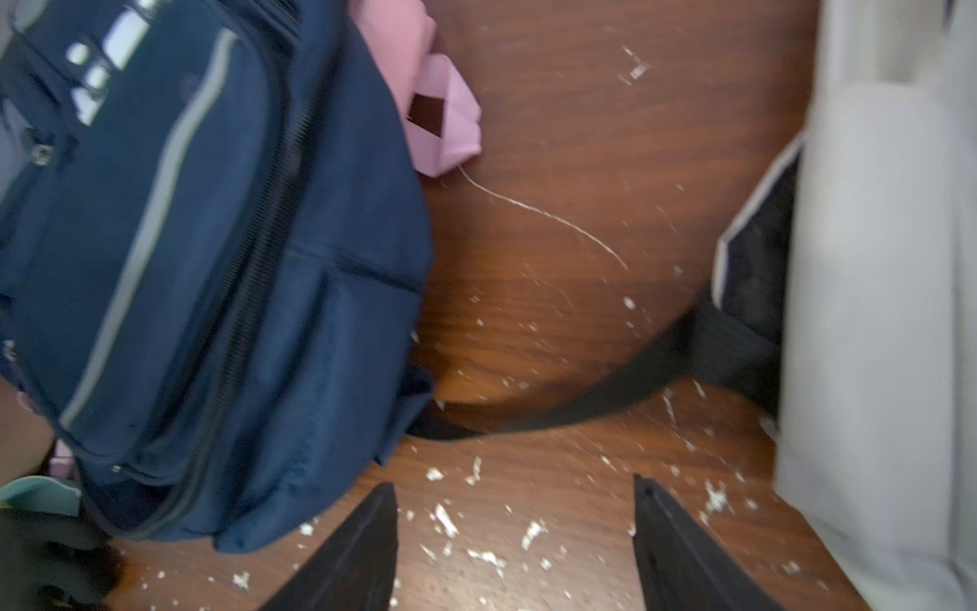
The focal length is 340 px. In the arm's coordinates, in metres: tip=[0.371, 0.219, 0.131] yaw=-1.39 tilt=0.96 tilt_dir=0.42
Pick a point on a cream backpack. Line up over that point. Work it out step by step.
Cream backpack: pixel (871, 316)
Going straight down, the gripper lands at: (554, 489)
Offset right in the image ≈ 0.129 m
Offset up in the image ≈ 0.054 m
Image right, in the arm's axes = (cos(yaw), sin(yaw)) = (cos(-1.39), sin(-1.39)) = (0.180, -0.984)
Image up, in the arm's axes = (-sin(yaw), cos(yaw)) = (0.984, 0.180)
Move = offset right · image right + offset up · image up = 0.129 · (0.180, -0.984) + 0.054 · (0.984, 0.180) = (0.076, -0.117) m
New position = tip + move = (0.371, 0.219) + (0.076, -0.117) = (0.447, 0.102) m
Length of the move = √(0.076² + (-0.117)²) = 0.140 m
Lined up before the move (within 0.02 m)? 0.140 ≥ 0.02, so no
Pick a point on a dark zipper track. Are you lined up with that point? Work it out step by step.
Dark zipper track: pixel (248, 296)
Going straight down, the gripper lands at: (554, 489)
Offset right in the image ≈ -0.094 m
Offset up in the image ≈ 0.063 m
Image right, in the arm's axes = (cos(yaw), sin(yaw)) = (cos(-1.39), sin(-1.39)) = (0.180, -0.984)
Image up, in the arm's axes = (-sin(yaw), cos(yaw)) = (0.984, 0.180)
Move = offset right · image right + offset up · image up = -0.094 · (0.180, -0.984) + 0.063 · (0.984, 0.180) = (0.045, 0.104) m
New position = tip + move = (0.371, 0.219) + (0.045, 0.104) = (0.416, 0.323) m
Length of the move = √(0.045² + 0.104²) = 0.113 m
Lined up (within 0.02 m)? 0.113 ≥ 0.02, so no
